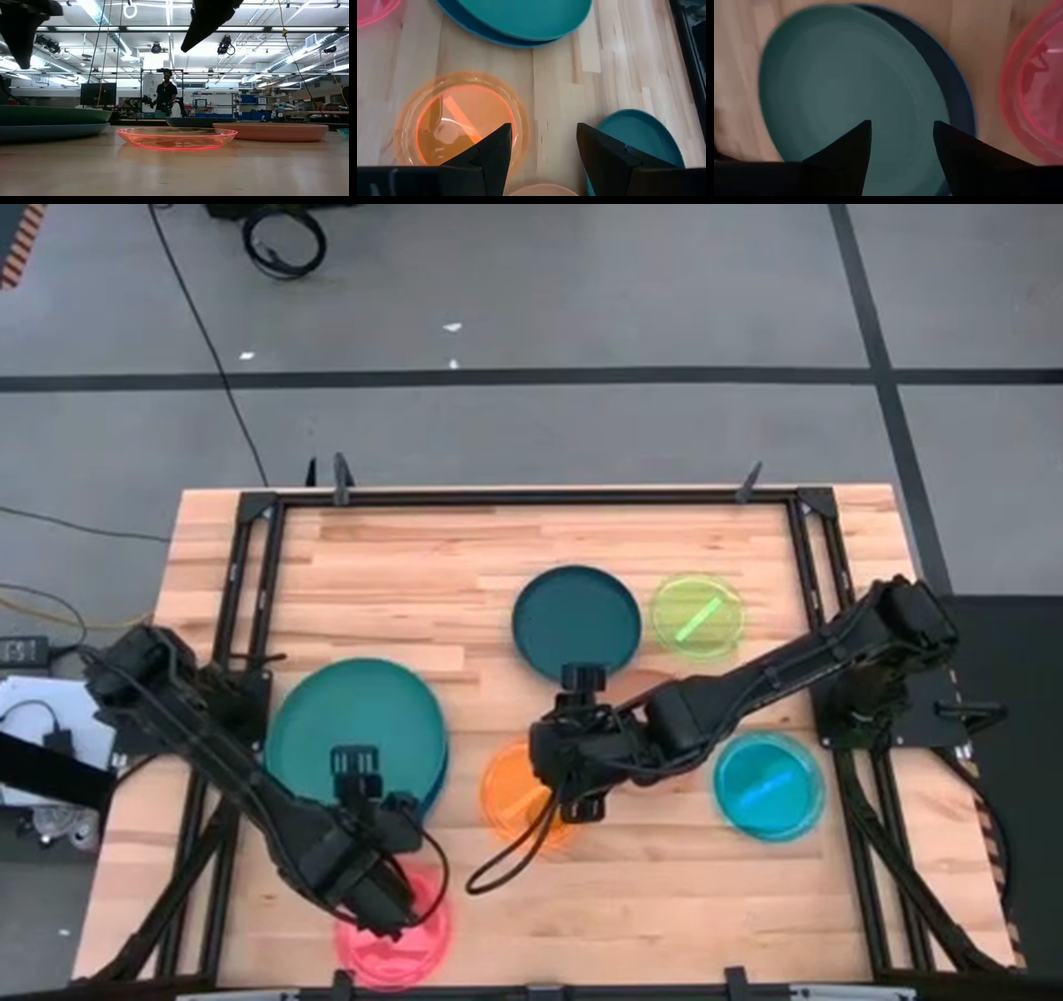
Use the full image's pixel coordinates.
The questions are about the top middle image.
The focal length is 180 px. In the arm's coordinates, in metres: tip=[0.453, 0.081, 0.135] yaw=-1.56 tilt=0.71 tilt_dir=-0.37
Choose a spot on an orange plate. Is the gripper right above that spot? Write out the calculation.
Orange plate: pixel (460, 122)
Where the gripper would land: (506, 141)
Gap right in the picture ≈ -0.061 m
Gap up in the picture ≈ 0.022 m
Picture right, in the arm's axes = (cos(yaw), sin(yaw)) = (cos(-1.56), sin(-1.56)) = (0.011, -1.000)
Picture up, in the arm's axes = (-sin(yaw), cos(yaw)) = (1.000, 0.011)
Move = gap right * picture right + gap up * picture up = -0.061 * (0.011, -1.000) + 0.022 * (1.000, 0.011) = (0.021, 0.061) m
New position = tip + move = (0.453, 0.081) + (0.021, 0.061) = (0.474, 0.142) m
Length of the move = sqrt(0.021^2 + 0.061^2) = 0.065 m
Lined up (within 0.02 m)? 0.065 >= 0.02, so no
